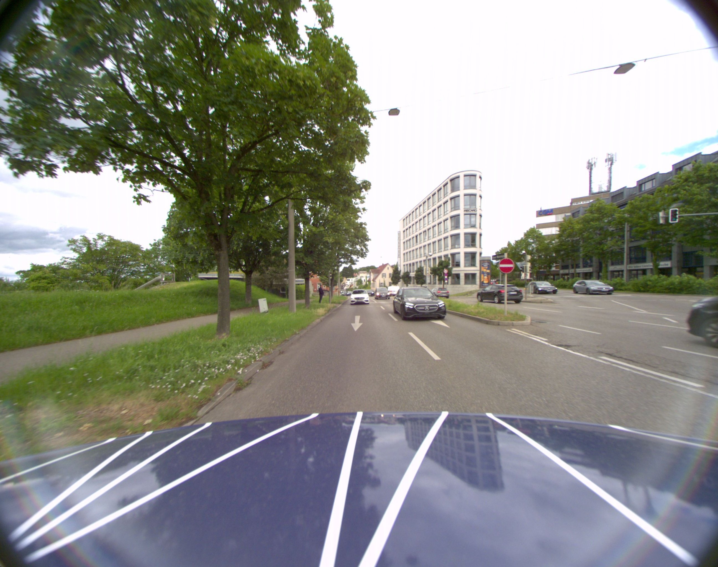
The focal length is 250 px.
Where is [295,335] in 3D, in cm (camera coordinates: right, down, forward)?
(-208, 158, 810)

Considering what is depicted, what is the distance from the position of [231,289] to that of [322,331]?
17279 mm

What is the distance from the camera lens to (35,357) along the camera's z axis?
599cm

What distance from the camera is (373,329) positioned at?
9.99m

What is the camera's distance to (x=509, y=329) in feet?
27.8

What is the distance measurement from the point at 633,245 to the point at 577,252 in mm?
7266

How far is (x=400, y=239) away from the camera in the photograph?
78.6 meters

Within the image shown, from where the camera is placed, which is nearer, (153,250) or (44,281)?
(44,281)

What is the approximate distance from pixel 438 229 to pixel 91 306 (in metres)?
51.3

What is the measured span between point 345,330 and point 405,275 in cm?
5612

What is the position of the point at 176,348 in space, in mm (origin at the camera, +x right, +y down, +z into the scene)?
(-4537, 1537, 6199)

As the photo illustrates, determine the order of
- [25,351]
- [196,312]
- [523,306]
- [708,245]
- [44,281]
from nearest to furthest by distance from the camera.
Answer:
[25,351], [196,312], [523,306], [708,245], [44,281]

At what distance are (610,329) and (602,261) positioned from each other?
178 feet

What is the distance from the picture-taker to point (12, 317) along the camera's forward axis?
24.4 feet

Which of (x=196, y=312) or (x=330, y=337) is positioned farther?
(x=196, y=312)

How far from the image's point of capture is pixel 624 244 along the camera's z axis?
3678 cm

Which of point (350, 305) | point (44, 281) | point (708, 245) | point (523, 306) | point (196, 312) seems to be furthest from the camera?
point (44, 281)

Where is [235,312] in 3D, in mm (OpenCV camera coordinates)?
(-7718, 1656, 15606)

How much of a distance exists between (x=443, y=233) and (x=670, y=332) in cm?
4371

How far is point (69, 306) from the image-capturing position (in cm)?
934

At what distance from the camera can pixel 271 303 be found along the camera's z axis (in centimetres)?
2300

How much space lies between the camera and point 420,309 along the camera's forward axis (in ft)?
38.1

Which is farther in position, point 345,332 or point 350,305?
point 350,305
